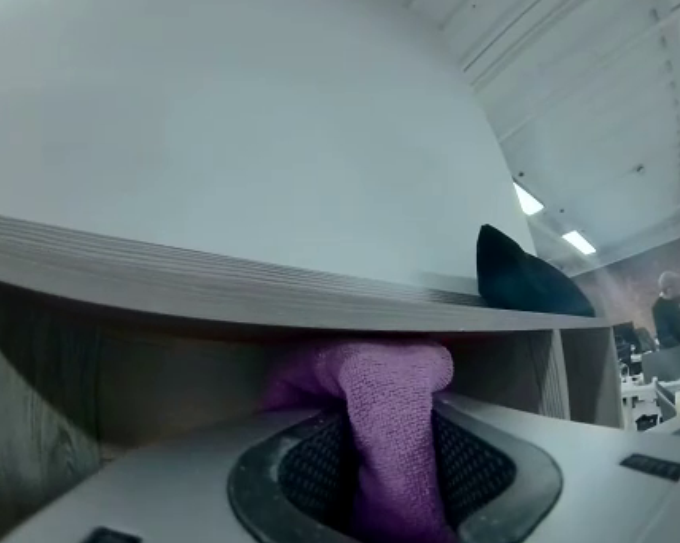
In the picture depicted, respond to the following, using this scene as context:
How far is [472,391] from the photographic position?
0.182m

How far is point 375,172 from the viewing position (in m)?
0.306

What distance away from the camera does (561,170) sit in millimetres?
1766

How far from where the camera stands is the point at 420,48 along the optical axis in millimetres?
610

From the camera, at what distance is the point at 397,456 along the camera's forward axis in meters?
0.072

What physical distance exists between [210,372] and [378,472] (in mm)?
144

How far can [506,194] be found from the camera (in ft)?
1.504

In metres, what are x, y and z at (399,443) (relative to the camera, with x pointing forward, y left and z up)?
(0.072, -0.018, -0.061)

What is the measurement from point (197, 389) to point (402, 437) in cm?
15.6

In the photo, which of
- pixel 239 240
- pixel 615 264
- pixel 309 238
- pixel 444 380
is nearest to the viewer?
pixel 444 380

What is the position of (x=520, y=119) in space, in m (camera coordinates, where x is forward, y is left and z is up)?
(1.414, -1.423, 1.284)

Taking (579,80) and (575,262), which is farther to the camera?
(575,262)

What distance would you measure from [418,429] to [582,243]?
4.558 metres

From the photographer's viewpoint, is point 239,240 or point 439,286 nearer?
point 239,240

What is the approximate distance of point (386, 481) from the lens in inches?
2.81

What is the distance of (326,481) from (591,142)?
2.964 meters

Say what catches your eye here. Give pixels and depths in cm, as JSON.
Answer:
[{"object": "purple cloth", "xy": [396, 439], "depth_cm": 7.2}]

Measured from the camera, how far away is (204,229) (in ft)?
0.672
